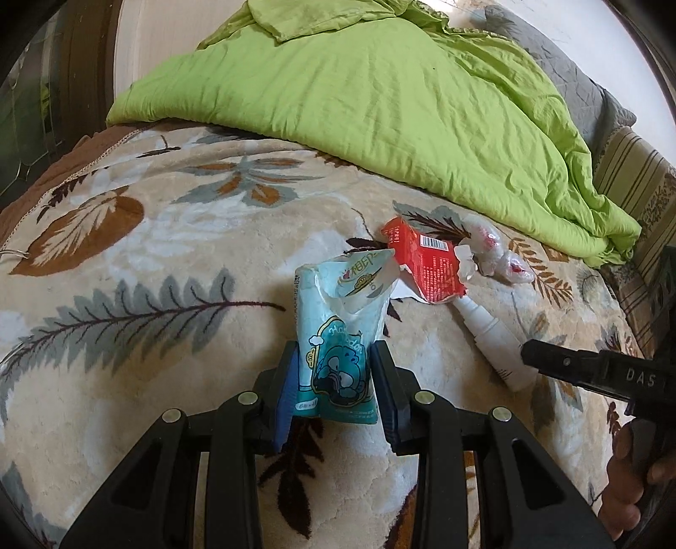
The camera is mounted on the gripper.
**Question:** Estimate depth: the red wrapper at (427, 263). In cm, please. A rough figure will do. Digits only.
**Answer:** 23

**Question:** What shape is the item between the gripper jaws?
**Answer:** It is roughly rectangular, taller than it is wide.

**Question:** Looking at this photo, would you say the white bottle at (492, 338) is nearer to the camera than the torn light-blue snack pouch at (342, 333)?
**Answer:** No.

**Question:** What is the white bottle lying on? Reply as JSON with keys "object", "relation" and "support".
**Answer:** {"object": "white bottle", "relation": "on", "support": "leaf-patterned blanket"}

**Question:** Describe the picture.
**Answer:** A black gripper reaches around a light-blue packet on a leaf-patterned blanket, with a red wrapper, a white bottle and clear crinkled wrapping nearby and a bright green cover behind.

